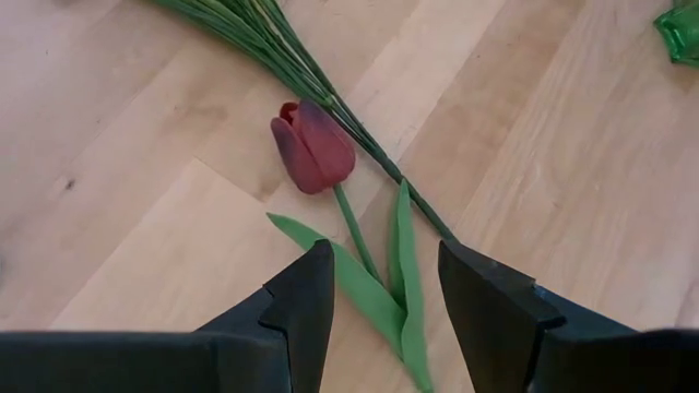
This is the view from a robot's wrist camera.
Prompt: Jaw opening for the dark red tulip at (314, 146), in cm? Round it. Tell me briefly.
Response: In reality, the dark red tulip at (314, 146) is 3 cm wide.

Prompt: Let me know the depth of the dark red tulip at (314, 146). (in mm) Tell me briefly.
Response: The dark red tulip at (314, 146) has a depth from the camera of 165 mm.

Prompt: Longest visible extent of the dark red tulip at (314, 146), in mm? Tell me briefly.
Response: The object referred to as the dark red tulip at (314, 146) is roughly 49 mm long.

